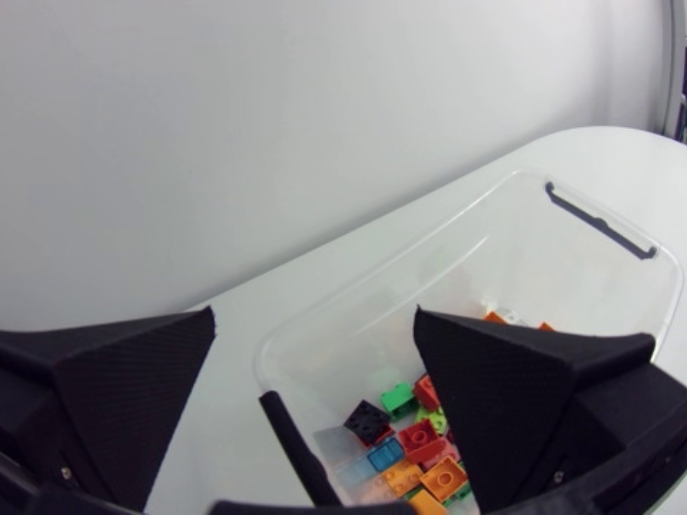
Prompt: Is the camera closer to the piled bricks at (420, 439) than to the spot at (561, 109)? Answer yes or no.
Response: Yes

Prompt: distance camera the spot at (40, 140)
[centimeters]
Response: Approx. 24.7 centimeters

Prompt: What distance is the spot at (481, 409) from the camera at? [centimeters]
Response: Approx. 6.9 centimeters

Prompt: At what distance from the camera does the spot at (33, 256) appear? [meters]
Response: Approx. 0.322 meters

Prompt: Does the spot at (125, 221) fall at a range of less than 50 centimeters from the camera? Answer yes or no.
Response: Yes

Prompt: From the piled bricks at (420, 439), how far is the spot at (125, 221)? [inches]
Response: Approx. 17.2 inches

